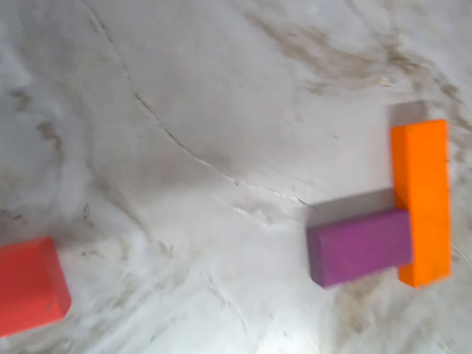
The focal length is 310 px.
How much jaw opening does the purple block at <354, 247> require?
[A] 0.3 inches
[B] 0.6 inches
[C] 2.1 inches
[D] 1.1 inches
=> D
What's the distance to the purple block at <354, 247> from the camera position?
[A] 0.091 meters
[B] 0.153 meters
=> B
